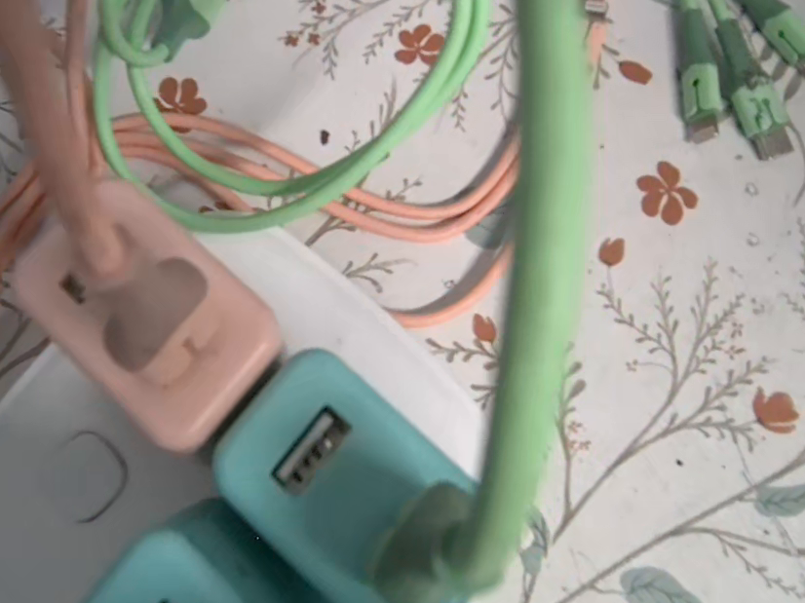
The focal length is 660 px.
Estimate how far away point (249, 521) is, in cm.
9.4
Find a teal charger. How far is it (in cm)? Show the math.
Position in the image: (326, 466)
Edge pixels: (298, 571), (424, 436)
Size in pixels = √((424 - 298)² + (571 - 436)²) = 185 px
True size ≈ 2.5 cm
Distance from the camera = focal length · true size / size in pixels = 660 · 2.5 / 185 = 8.9 cm
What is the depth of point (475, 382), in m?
0.174
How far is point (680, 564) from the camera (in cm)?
16.2
